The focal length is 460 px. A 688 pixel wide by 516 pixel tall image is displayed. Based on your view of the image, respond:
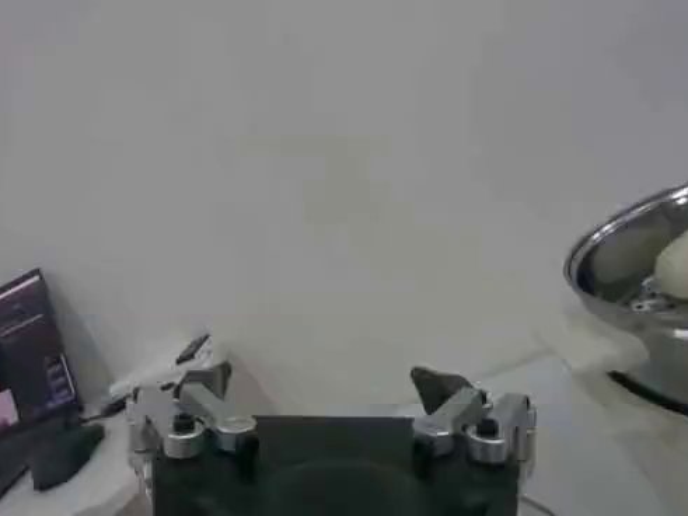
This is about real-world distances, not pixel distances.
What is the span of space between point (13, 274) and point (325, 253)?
564 millimetres

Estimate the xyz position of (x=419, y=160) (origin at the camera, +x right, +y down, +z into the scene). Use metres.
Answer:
(0.103, -0.135, 0.654)

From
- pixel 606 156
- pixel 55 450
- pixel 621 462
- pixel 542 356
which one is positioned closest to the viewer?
pixel 621 462

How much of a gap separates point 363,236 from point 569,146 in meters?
0.293

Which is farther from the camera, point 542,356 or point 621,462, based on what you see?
point 542,356

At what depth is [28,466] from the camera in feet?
1.938

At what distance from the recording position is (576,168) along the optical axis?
0.634 m

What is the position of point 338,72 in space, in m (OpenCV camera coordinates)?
(-0.009, -0.257, 0.644)

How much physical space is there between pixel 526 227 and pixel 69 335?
0.764 meters

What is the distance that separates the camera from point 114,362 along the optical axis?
775 millimetres

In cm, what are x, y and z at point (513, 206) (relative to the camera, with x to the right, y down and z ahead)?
(22.9, -7.0, 65.4)

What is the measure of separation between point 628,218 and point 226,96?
528 millimetres

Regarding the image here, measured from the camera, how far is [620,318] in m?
0.327

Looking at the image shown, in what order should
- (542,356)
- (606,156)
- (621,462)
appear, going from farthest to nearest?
(542,356) > (606,156) > (621,462)

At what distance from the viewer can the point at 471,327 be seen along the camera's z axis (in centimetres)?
69.5

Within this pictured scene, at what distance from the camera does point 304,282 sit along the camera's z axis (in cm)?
70.9

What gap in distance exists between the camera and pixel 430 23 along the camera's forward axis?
617 millimetres

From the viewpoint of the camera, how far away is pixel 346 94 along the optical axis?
0.649m

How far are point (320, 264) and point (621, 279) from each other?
384mm

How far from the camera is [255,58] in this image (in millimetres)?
655

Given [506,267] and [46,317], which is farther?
[46,317]

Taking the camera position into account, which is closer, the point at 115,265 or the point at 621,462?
the point at 621,462

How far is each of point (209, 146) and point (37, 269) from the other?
0.383m
